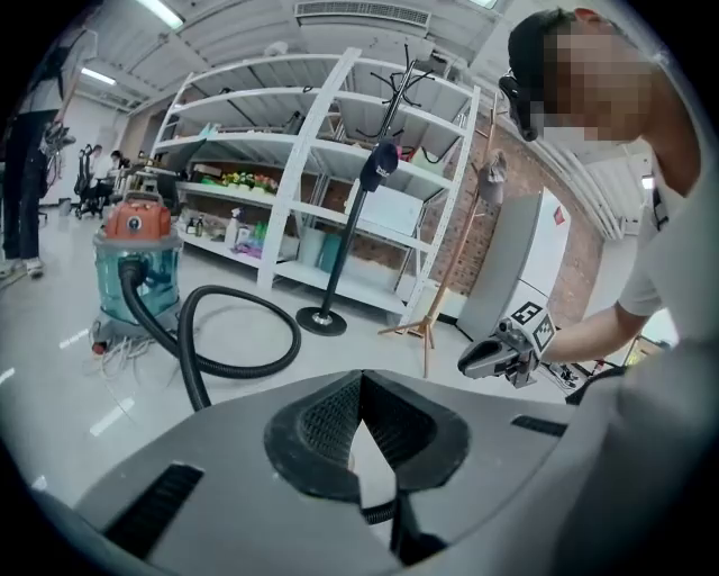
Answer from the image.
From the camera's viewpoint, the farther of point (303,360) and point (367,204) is point (367,204).
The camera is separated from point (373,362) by 74.4 centimeters.
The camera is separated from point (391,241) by 156.0 centimeters.
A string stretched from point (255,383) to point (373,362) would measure 49.7 centimeters.
